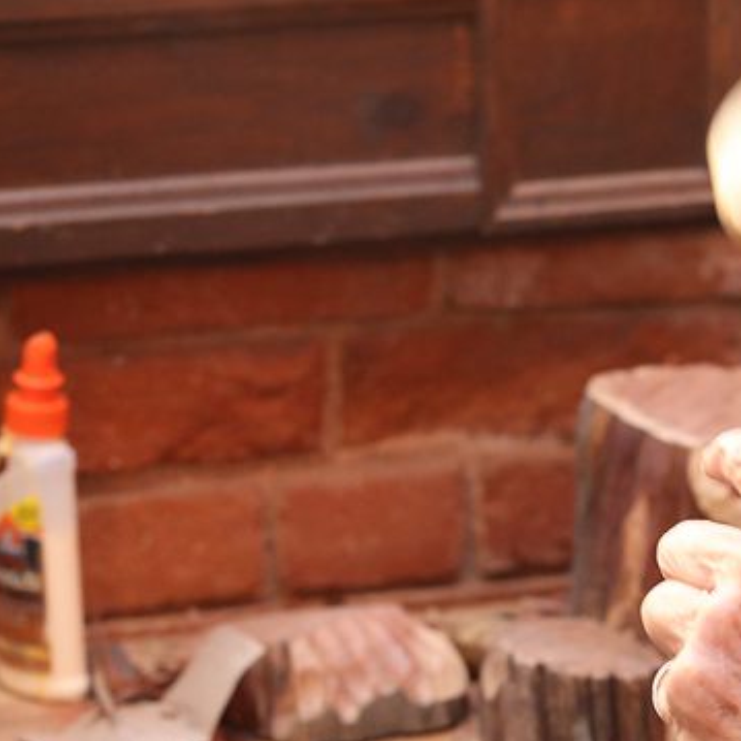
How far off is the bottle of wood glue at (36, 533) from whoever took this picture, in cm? Close to 172 centimeters.
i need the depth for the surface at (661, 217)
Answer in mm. 1826 millimeters, roughly.
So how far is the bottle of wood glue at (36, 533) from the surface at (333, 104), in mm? The distance is about 235 millimeters.
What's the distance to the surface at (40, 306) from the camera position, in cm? Close to 177 centimeters.
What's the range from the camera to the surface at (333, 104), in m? Around 1.76 meters.
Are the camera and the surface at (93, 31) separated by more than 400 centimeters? No
